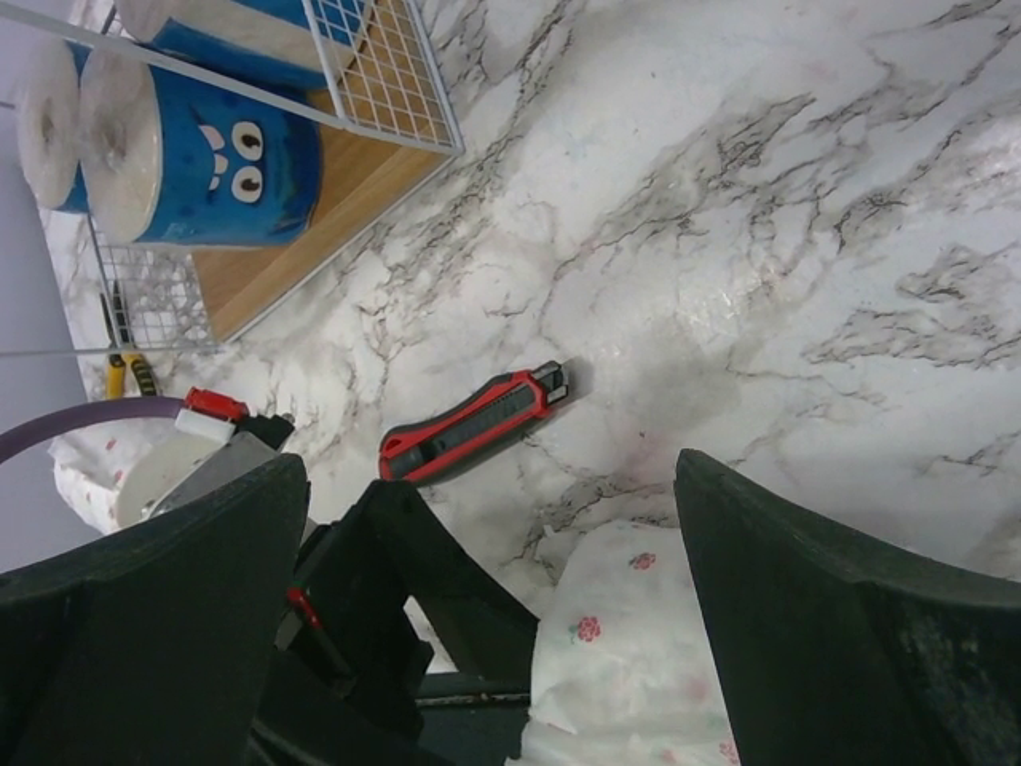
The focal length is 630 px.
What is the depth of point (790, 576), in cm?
8.6
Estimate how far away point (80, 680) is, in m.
0.07
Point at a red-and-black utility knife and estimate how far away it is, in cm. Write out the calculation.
Position in the image: (420, 454)
Opposite edges: (462, 403), (489, 455)
Size in pixels = √((489 − 462)² + (455 − 403)²) = 59 px
Actual size ≈ 3.3 cm
Depth = focal length × actual size / size in pixels = 630 × 3.3 / 59 = 35.2 cm
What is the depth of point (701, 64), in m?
0.26
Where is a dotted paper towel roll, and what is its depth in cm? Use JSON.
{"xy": [260, 40], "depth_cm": 33.1}
